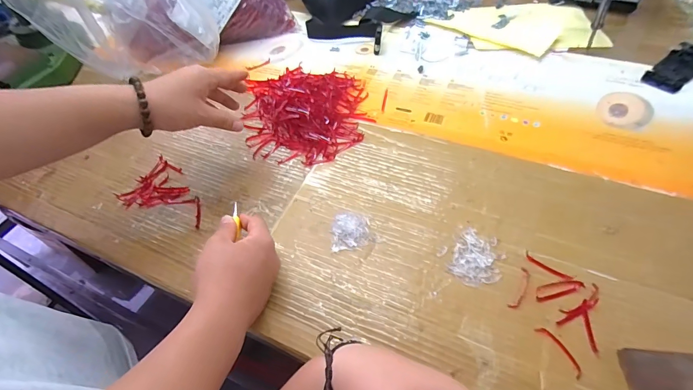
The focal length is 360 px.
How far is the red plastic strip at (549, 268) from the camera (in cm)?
35.1
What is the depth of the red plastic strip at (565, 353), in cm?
30.4
